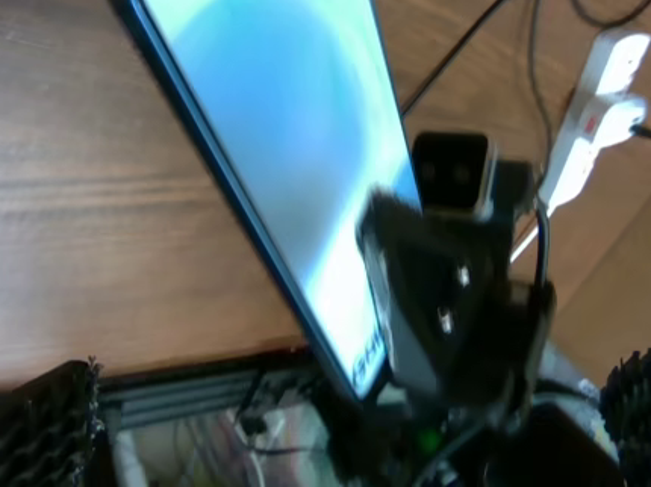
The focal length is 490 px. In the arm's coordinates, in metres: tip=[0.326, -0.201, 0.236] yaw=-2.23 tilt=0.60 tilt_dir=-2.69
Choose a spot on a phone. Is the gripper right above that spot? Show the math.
Phone: at (250, 18)
Going straight down, the gripper lands at: (93, 14)
Error right in the image ≈ 0.014 m
Error up in the image ≈ 0.051 m
Image right, in the arm's axes = (cos(yaw), sin(yaw)) = (cos(-2.23), sin(-2.23)) = (-0.612, -0.790)
Image up, in the arm's axes = (-sin(yaw), cos(yaw)) = (0.790, -0.612)
Move = error right × image right + error up × image up = 0.014 × (-0.612, -0.790) + 0.051 × (0.790, -0.612) = (0.032, -0.042) m
Goal = tip + move = (0.326, -0.201) + (0.032, -0.042) = (0.358, -0.243) m
Distance to move = √(0.032² + (-0.042)²) = 0.053 m
Lined up (within 0.02 m)? 0.053 ≥ 0.02, so no
